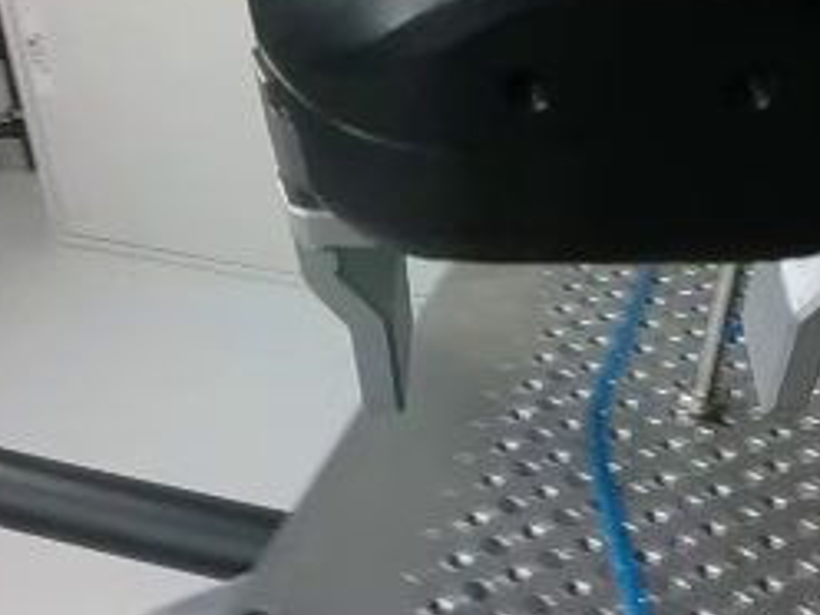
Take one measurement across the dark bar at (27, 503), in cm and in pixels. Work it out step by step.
Real span ≈ 2.8 cm
Edge pixels: (21, 530), (38, 459)
Span in pixels = √((38 - 21)² + (530 - 459)²) = 73 px
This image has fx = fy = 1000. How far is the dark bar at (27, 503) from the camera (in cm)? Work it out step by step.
Distance from the camera = focal length · real span / span in pixels = 1000 · 2.8 / 73 = 38.4 cm
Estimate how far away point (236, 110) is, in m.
1.533
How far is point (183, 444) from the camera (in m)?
1.378
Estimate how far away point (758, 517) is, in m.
0.358
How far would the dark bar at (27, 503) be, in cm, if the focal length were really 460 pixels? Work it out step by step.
Distance from the camera = focal length · real span / span in pixels = 460 · 2.8 / 73 = 17.6 cm
